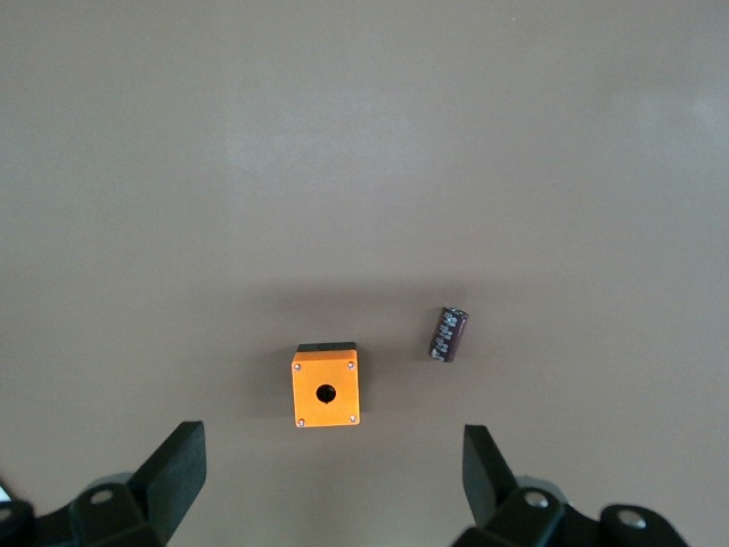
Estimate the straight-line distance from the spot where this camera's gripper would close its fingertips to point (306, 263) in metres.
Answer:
0.372

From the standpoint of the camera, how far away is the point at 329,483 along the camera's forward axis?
1.876 feet

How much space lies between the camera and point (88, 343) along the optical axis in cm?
53.0

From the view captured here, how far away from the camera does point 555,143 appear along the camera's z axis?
1.673 feet

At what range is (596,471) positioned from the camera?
0.582 m

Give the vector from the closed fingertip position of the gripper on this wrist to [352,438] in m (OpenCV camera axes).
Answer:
(-0.008, 0.148, 0.398)

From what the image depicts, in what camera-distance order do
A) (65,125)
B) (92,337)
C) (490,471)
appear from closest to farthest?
1. (490,471)
2. (65,125)
3. (92,337)

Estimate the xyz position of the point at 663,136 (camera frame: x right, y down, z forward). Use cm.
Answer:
(34.8, -16.3, 51.3)

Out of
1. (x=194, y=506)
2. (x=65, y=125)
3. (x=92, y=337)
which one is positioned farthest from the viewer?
(x=194, y=506)

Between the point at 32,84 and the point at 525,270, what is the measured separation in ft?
1.962

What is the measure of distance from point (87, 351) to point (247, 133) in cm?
32.7

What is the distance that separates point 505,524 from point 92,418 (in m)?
0.597

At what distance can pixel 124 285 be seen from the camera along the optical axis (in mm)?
519

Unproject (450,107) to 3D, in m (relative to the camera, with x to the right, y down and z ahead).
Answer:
(0.094, -0.190, 0.499)

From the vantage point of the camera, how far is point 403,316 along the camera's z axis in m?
0.538

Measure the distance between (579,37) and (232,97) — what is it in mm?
395

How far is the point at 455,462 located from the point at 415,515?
9.3cm

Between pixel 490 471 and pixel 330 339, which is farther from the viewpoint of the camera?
pixel 330 339

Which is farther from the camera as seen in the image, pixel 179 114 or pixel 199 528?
pixel 199 528

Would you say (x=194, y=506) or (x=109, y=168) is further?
(x=194, y=506)

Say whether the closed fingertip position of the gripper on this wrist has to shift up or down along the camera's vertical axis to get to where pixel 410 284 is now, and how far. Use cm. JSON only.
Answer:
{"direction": "up", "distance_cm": 4.9}

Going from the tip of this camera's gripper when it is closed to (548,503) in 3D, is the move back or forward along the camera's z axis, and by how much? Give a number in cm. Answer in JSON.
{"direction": "back", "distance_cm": 6.1}

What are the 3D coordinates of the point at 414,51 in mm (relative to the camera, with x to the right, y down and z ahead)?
(52, -249, 488)

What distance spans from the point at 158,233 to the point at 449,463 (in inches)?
18.16

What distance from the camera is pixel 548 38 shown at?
49.1 centimetres

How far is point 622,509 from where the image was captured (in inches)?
3.95

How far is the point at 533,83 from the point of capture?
49.8cm
